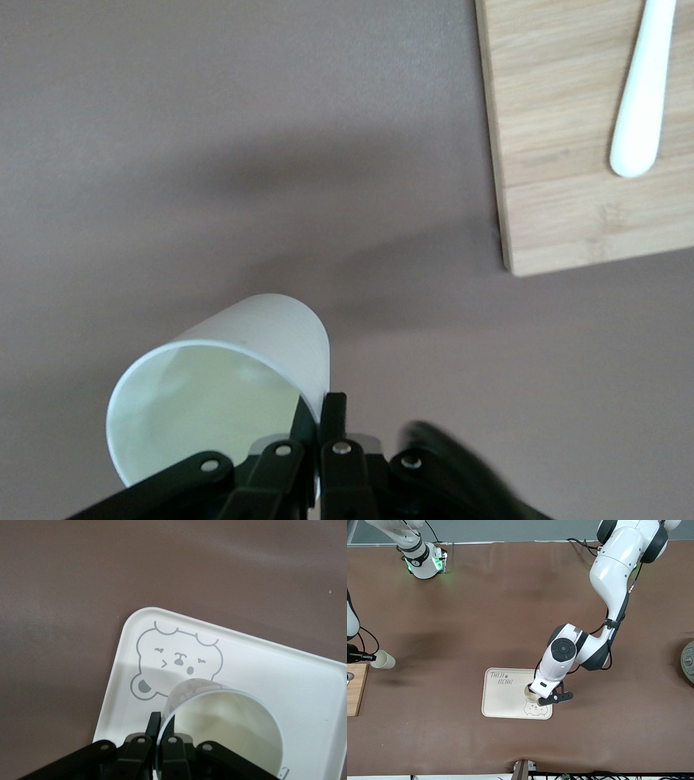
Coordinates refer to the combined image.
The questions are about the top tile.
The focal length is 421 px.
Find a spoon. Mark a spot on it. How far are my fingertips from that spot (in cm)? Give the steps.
Where the fingertips would meet: at (321, 414), depth ~ 16.4 cm
Spoon: at (641, 92), depth ~ 20.6 cm
Ahead = object depth - fingertip depth = 20.6 - 16.4 = 4.2 cm
Right of the fingertips ~ 15.6 cm
Down from the fingertips ~ -14.4 cm
Straight-line distance = sqrt(ahead**2 + right**2 + down**2) = sqrt(4.2**2 + 15.6**2 + (-14.4)**2) = 21.6 cm
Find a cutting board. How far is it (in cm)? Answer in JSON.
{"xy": [564, 174], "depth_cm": 22.6}
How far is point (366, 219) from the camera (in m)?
0.253
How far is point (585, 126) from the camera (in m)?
0.217
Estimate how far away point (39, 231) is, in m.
0.262
